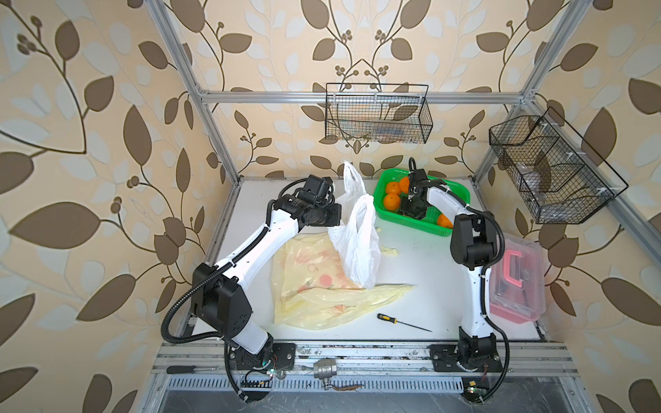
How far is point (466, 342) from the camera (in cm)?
66.7
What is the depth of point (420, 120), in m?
0.964
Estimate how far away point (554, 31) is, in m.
0.782
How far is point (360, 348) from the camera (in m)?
0.774
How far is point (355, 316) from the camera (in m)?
0.815
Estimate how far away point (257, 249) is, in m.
0.484
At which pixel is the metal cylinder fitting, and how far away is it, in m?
(324, 368), 0.700 m
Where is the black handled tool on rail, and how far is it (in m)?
(171, 369), 0.724 m
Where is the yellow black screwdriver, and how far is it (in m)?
(382, 316), 0.822 m
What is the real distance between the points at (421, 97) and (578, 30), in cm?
46.2
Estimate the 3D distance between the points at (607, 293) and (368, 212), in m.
0.655
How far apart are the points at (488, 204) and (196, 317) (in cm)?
122.1
